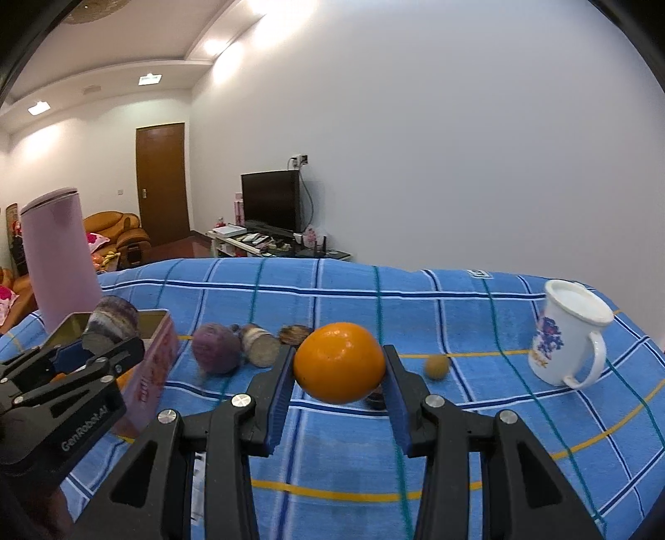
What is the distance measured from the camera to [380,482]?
5.46 inches

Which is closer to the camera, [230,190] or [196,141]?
[230,190]

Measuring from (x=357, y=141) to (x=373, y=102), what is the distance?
0.890 ft

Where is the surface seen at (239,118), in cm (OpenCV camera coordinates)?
(-102.1, -176.9, 212.7)

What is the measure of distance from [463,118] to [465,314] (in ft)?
3.69

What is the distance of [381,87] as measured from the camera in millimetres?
1118

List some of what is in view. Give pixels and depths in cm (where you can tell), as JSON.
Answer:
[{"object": "mug", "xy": [570, 337]}, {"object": "blue checked cloth", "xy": [508, 448], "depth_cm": 4.7}]

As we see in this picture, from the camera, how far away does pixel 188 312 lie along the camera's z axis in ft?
1.01

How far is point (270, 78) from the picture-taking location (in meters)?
1.66

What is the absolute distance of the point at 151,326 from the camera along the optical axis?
0.856ft

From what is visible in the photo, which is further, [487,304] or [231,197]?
[231,197]

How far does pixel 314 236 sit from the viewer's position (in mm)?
1693

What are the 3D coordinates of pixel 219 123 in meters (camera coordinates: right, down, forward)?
(-1.443, -2.017, 2.441)

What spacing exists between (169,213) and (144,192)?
1.993ft

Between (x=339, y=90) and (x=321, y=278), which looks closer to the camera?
(x=321, y=278)

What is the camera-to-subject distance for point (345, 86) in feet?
4.14

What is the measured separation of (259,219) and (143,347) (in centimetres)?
206.6

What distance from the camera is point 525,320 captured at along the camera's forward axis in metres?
0.28
